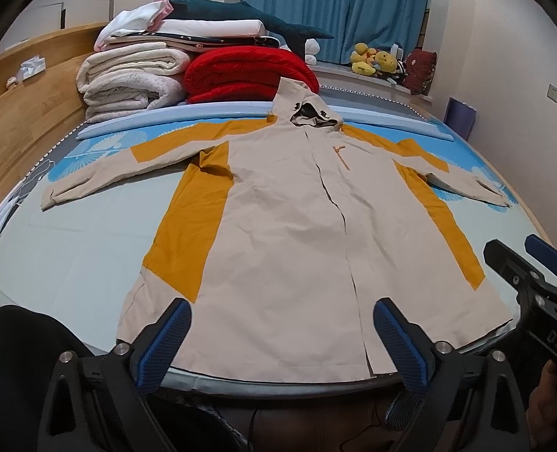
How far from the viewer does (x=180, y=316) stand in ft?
0.30

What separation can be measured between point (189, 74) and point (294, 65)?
0.42m

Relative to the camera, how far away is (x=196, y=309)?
26.6 cm

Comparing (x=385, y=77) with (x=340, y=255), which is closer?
(x=340, y=255)

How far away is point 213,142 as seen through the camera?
53.5 cm

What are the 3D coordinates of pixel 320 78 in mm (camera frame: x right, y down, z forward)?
(259, -931, 1213)

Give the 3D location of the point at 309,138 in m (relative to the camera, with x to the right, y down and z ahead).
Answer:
(0.087, -0.248, 0.613)

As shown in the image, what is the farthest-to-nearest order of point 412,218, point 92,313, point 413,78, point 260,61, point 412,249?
point 413,78
point 260,61
point 412,218
point 412,249
point 92,313

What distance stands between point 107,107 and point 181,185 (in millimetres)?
826

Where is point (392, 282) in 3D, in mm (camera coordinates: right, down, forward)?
(174, 84, 313)

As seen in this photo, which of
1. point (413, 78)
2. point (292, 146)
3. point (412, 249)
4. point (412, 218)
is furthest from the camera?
point (413, 78)

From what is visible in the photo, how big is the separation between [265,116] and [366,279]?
68.2 centimetres

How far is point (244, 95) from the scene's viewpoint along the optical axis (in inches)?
32.97

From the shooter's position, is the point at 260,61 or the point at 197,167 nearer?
the point at 197,167

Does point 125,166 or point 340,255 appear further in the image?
point 125,166

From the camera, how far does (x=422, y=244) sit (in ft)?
1.22

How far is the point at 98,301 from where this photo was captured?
0.25m

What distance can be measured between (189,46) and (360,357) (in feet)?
3.84

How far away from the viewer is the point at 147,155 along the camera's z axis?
19.86 inches

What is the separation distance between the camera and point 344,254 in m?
0.34

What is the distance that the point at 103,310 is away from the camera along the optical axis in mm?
239

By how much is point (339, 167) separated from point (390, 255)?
259 mm

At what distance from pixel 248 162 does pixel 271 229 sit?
20.6 cm
